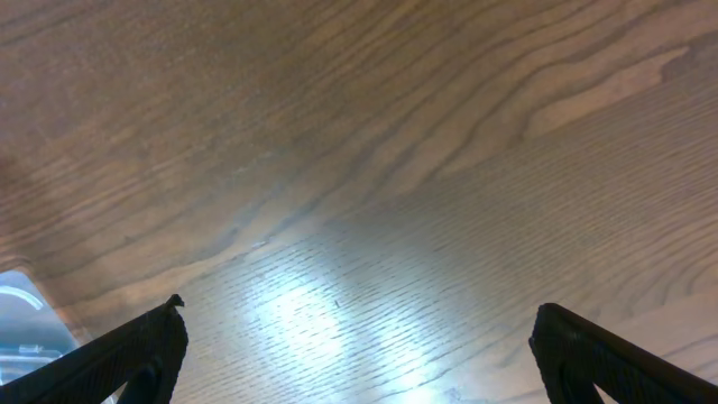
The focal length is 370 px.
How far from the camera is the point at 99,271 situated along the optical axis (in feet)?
0.892

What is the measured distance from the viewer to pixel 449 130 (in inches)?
10.07

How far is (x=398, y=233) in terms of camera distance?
275 millimetres

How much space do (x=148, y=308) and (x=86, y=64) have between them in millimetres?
179

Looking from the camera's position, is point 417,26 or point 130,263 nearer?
point 417,26

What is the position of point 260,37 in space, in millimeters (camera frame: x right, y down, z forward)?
(-62, -106, 235)

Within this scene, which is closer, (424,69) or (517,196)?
(424,69)

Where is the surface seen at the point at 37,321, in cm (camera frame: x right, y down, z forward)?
(-24.5, 9.3, 27.8)

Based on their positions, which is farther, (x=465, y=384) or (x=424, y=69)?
(x=465, y=384)

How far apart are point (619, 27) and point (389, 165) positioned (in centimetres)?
17.9

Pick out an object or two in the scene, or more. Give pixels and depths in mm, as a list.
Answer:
- container (20, 326): 278 mm

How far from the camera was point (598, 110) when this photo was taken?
25.7 centimetres

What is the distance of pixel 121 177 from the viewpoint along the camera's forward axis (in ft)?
0.835

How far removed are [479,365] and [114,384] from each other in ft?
0.992

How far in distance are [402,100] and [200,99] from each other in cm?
13.6

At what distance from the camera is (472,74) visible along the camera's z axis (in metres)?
0.246

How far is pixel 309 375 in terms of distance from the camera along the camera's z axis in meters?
0.304

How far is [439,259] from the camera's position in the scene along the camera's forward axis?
0.282 meters
